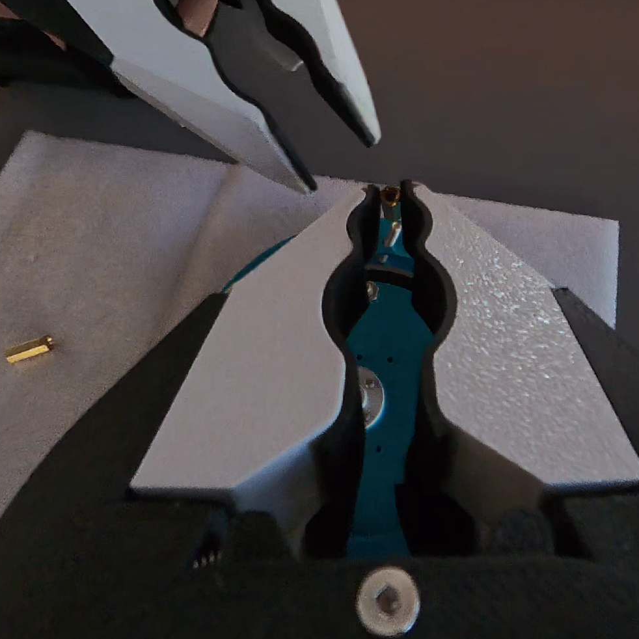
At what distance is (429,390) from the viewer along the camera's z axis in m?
0.077

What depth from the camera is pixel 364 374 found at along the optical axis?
171 mm

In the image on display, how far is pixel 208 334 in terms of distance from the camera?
9.2 centimetres

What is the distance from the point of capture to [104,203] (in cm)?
24.9

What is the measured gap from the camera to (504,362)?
79 mm

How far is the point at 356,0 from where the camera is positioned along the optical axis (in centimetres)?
26.4

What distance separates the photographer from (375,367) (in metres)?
0.174
